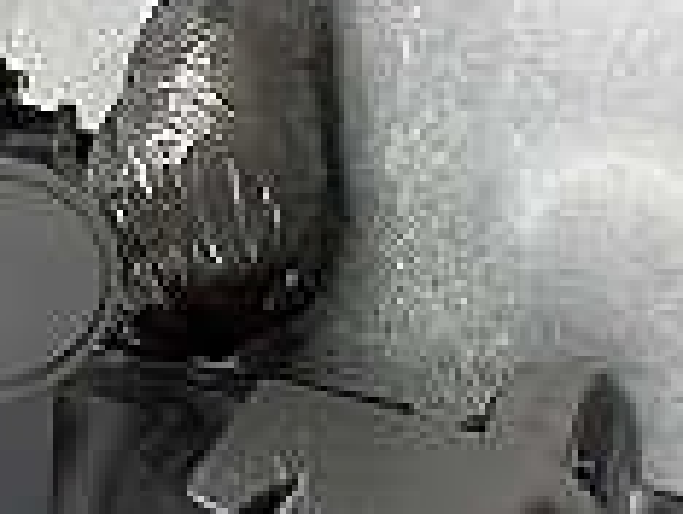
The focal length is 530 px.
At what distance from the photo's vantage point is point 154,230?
0.436m

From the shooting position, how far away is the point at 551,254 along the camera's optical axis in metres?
0.394

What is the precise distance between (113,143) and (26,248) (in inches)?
7.99

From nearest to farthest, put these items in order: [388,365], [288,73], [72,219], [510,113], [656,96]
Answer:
[72,219]
[656,96]
[510,113]
[288,73]
[388,365]

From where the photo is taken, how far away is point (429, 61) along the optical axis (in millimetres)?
448

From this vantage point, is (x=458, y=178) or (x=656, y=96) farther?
(x=458, y=178)

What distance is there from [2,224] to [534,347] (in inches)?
13.90

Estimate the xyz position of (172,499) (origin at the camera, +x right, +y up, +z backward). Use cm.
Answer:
(-8.2, -11.9, -26.9)

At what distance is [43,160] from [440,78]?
1.238 ft

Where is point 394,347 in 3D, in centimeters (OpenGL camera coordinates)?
(5.1, -8.6, -49.8)

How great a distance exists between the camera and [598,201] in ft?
1.209

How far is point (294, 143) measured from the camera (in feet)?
1.476

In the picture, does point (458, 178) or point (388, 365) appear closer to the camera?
point (458, 178)

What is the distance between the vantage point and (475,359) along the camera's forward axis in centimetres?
44.3

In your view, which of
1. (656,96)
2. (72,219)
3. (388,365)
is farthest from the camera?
(388,365)

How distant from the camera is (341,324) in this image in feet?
1.768

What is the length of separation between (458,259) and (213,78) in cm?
24.7

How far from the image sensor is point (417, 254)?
0.472 metres

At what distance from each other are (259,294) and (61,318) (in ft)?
0.687

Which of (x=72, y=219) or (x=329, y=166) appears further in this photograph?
(x=329, y=166)

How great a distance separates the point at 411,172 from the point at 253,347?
11.52 inches

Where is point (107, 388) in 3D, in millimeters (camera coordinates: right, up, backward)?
(-173, -99, -415)

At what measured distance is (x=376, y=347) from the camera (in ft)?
1.679
